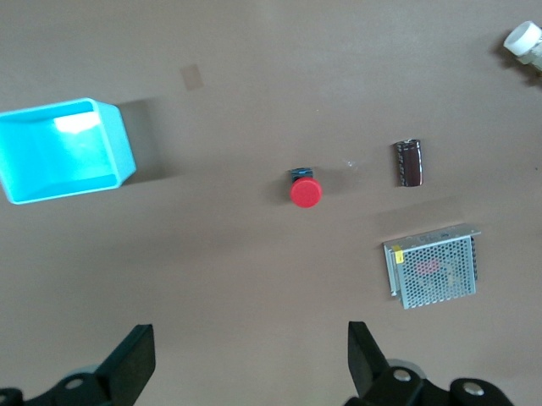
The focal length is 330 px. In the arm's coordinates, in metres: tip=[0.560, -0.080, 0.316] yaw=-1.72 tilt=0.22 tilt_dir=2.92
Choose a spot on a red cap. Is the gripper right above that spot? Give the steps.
Red cap: at (306, 192)
Going straight down, the gripper lands at: (269, 181)
Gap right in the image ≈ 0.046 m
Gap up in the image ≈ 0.003 m
Image right, in the arm's axes = (cos(yaw), sin(yaw)) = (cos(-1.72), sin(-1.72)) = (-0.149, -0.989)
Image up, in the arm's axes = (-sin(yaw), cos(yaw)) = (0.989, -0.149)
Move = gap right * image right + gap up * image up = 0.046 * (-0.149, -0.989) + 0.003 * (0.989, -0.149) = (-0.004, -0.046) m
Goal = tip + move = (0.560, -0.080) + (-0.004, -0.046) = (0.556, -0.126) m
Length of the move = sqrt((-0.004)^2 + (-0.046)^2) = 0.046 m
Lined up (within 0.02 m)? 0.046 >= 0.02, so no
